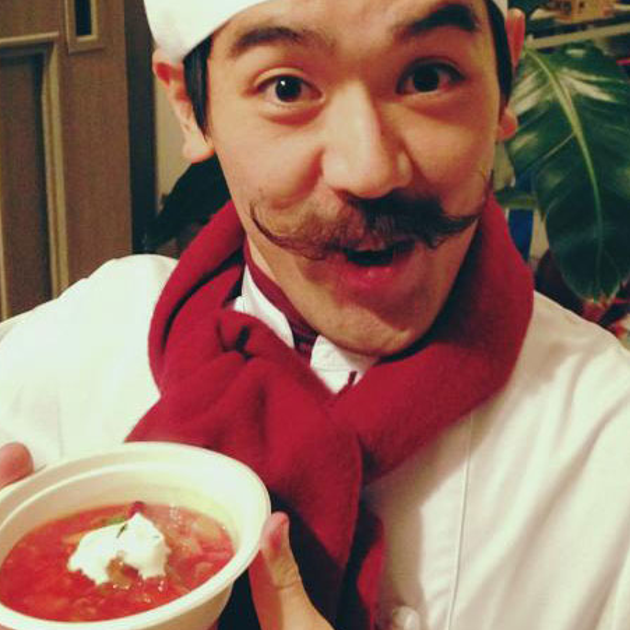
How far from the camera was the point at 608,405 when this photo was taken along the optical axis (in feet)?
2.95

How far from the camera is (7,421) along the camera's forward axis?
111 cm

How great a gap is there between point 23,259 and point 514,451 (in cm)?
173

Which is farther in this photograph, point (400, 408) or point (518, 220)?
point (518, 220)

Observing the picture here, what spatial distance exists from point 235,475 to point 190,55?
0.40 m

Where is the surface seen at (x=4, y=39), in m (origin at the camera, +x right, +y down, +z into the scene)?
(-0.67, -0.60, 2.12)

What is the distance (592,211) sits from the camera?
160 centimetres

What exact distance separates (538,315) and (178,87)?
0.43 meters

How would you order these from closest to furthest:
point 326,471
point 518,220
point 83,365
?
1. point 326,471
2. point 83,365
3. point 518,220

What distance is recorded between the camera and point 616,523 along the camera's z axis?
0.86 meters

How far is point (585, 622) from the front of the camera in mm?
869

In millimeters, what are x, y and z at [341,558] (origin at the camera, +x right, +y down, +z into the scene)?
(22, 201, 803)

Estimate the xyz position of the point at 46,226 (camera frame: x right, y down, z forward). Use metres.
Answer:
(-0.66, -0.22, 2.41)

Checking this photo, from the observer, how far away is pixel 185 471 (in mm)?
721

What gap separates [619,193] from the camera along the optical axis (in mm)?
1597

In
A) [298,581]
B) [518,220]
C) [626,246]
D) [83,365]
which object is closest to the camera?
[298,581]

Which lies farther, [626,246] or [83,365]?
[626,246]

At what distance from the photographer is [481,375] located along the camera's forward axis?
2.85 ft

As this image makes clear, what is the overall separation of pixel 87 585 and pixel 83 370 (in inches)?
19.5

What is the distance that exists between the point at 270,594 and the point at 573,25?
9.23ft

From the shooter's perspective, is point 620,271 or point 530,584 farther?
point 620,271

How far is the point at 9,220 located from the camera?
7.42 feet

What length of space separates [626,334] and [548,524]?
2209 mm
